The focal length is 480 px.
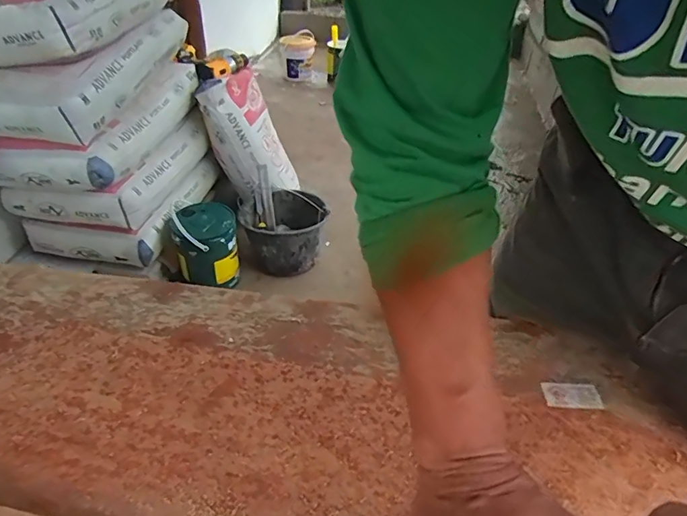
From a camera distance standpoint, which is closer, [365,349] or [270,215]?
[365,349]

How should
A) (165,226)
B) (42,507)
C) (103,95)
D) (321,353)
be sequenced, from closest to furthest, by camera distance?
(42,507) < (321,353) < (103,95) < (165,226)

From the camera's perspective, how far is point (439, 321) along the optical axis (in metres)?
0.295

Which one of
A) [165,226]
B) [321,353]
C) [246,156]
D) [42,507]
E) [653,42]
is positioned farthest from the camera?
[246,156]

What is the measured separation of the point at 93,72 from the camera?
0.954 metres

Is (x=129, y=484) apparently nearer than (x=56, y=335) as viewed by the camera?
Yes

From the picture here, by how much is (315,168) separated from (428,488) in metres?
1.764

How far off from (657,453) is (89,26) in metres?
1.104

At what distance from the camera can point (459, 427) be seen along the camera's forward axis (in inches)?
11.25

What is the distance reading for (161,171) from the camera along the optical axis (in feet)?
4.158

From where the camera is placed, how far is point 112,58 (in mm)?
996

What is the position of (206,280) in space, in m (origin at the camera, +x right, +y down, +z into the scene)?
(-0.381, 0.063, 1.298)

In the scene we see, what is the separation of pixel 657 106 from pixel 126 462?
0.462m

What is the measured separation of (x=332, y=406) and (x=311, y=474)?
7.1 cm

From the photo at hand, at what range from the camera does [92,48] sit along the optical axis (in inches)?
37.02

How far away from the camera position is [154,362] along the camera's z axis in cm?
50.5

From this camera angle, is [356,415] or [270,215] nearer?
[356,415]

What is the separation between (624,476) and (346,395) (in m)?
0.245

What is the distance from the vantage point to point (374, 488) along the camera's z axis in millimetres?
401

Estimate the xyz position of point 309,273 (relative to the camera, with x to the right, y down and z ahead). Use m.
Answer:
(-0.108, 0.050, 1.496)

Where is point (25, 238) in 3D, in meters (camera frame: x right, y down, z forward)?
(-0.848, -0.051, 1.216)

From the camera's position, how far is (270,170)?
4.965 ft

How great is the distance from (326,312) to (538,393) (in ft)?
0.785
